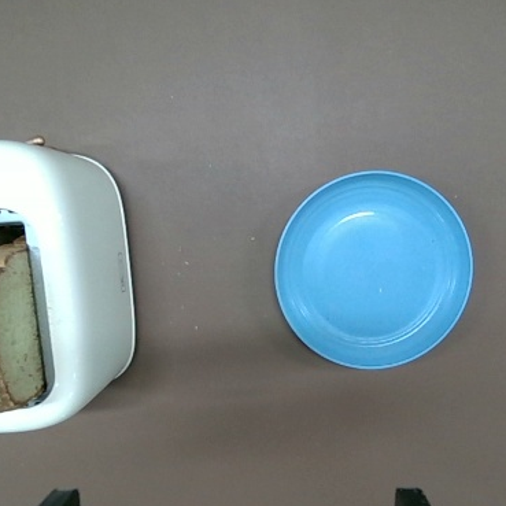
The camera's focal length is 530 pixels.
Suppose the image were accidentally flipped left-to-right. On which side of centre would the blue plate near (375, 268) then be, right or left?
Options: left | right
left
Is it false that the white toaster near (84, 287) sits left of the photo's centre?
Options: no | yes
no
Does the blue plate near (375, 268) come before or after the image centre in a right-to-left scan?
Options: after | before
before
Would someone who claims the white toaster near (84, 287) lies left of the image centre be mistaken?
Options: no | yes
no
